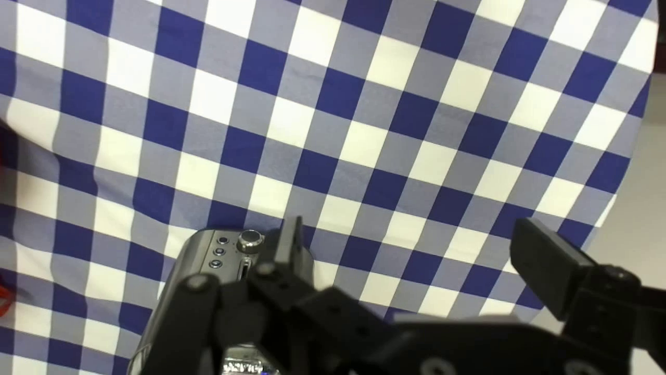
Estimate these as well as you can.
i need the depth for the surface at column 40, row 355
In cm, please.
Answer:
49.0cm.
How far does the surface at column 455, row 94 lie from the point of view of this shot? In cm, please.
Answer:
38.7cm.
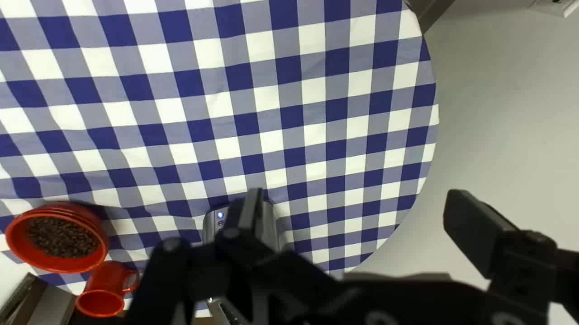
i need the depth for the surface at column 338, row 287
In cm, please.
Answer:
8.5cm.
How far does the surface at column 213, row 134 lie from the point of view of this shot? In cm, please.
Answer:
58.2cm.
